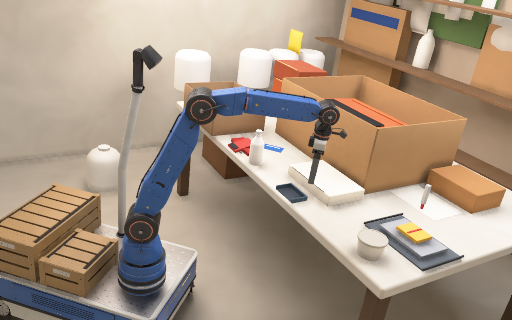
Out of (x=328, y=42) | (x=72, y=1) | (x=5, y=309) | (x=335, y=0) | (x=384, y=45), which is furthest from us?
(x=335, y=0)

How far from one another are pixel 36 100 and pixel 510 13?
10.687 feet

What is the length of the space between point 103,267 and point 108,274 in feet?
0.206

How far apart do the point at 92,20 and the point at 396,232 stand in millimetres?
2679

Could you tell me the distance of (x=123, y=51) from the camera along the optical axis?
3.574 metres

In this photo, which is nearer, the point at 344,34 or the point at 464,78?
the point at 464,78

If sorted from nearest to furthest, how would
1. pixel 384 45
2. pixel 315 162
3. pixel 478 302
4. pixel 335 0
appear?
pixel 315 162 < pixel 478 302 < pixel 384 45 < pixel 335 0

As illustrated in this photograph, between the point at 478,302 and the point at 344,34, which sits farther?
the point at 344,34

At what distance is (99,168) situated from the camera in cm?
318.1

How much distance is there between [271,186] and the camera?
214.2cm

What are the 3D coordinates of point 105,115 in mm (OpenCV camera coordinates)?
(-1222, -361, 3720)

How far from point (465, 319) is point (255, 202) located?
1.550 metres

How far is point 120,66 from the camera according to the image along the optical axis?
11.849 feet

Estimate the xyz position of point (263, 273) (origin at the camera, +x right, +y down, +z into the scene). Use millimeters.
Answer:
(43, 658, 2656)

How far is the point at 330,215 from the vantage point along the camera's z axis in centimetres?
196.4

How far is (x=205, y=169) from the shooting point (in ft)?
12.380

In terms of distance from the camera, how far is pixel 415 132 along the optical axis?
2.163 metres

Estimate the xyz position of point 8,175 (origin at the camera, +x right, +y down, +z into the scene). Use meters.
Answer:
(-1.790, 0.112, 3.314)

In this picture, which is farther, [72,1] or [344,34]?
[344,34]

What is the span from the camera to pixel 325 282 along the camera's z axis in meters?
2.648

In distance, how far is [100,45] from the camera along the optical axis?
11.386ft

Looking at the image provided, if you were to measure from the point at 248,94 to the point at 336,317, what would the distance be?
1354 millimetres

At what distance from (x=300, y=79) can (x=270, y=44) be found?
1.615 meters
